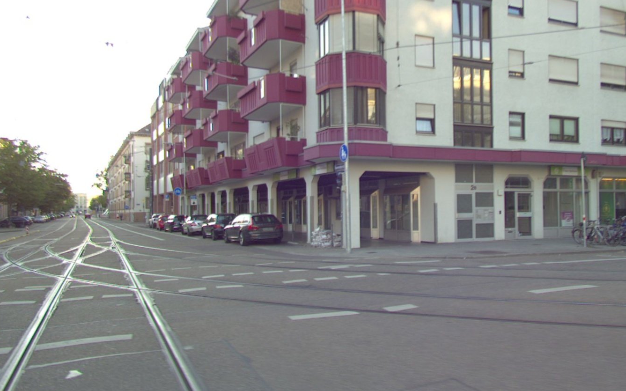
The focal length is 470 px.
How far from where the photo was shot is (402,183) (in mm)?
21219

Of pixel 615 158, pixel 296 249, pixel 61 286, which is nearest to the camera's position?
pixel 61 286

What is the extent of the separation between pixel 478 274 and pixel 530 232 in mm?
12193

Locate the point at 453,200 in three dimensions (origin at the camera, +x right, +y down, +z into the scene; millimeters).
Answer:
(5948, 210, 19418)

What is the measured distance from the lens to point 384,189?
73.8 feet

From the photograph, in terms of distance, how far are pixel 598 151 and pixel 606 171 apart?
1.06 meters

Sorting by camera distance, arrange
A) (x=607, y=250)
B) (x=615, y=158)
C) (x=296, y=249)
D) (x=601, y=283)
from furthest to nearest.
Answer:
1. (x=615, y=158)
2. (x=296, y=249)
3. (x=607, y=250)
4. (x=601, y=283)

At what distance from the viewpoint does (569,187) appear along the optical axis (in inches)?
921

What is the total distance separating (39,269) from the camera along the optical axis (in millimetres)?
13812

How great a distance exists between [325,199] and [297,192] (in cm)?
442

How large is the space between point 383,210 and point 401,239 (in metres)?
2.06

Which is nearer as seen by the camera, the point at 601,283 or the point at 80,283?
the point at 601,283

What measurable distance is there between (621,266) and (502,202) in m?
9.04

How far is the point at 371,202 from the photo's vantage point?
909 inches

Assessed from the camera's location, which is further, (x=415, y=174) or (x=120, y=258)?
(x=415, y=174)

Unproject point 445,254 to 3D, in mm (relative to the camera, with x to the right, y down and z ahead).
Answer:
(4256, 1841, 14716)

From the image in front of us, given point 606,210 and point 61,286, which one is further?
point 606,210

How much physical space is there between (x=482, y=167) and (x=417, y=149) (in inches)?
157

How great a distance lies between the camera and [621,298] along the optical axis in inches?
290

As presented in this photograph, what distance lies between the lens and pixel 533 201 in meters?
21.0

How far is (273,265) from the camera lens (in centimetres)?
1315

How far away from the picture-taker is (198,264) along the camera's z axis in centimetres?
1399

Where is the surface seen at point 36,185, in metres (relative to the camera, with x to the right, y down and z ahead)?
(-38.47, -1.37, 67.75)
